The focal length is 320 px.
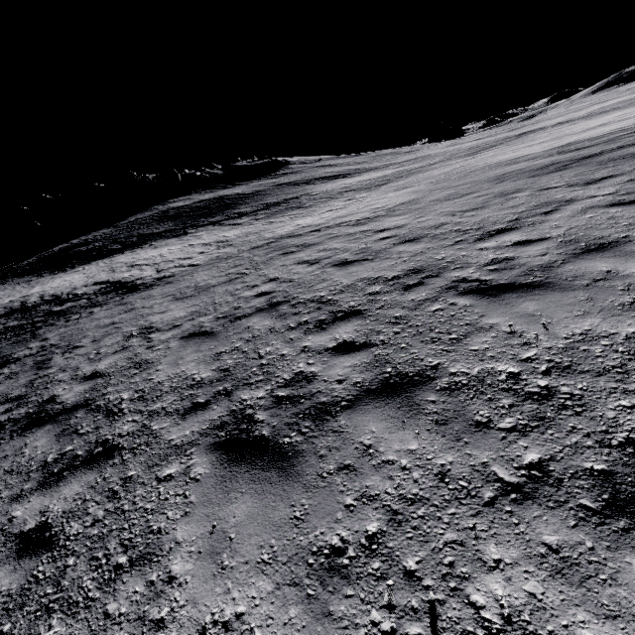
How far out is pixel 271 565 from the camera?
235 cm

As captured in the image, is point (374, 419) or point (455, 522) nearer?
point (455, 522)

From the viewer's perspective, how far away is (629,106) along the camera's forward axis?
26.2 metres

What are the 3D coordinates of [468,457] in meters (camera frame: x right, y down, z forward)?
(1.23, 1.14, 2.59)

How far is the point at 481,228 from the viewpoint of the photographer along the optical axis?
24.6ft

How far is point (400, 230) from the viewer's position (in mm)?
9758

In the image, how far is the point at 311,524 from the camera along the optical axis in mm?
2521

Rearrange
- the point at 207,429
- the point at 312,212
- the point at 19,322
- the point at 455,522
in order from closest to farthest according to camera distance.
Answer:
the point at 455,522, the point at 207,429, the point at 19,322, the point at 312,212

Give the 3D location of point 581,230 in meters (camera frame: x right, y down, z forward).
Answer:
(4.70, -1.54, 5.64)

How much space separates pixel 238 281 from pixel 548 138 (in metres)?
23.7

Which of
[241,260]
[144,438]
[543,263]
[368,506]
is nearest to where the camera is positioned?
[368,506]

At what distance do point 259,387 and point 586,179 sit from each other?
10.3 m

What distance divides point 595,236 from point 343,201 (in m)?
19.1

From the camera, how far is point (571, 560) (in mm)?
1847

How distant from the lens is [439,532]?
2.19m

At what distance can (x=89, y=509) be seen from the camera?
346cm

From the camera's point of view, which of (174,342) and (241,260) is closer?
(174,342)

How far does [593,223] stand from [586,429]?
507 centimetres

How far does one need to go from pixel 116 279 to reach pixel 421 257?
18812 millimetres

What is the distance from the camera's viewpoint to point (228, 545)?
2586 millimetres

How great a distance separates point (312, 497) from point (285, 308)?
176 inches

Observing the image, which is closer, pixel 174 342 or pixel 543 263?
pixel 543 263

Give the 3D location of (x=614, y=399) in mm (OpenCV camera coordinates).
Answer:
(2459, 677, 2627)
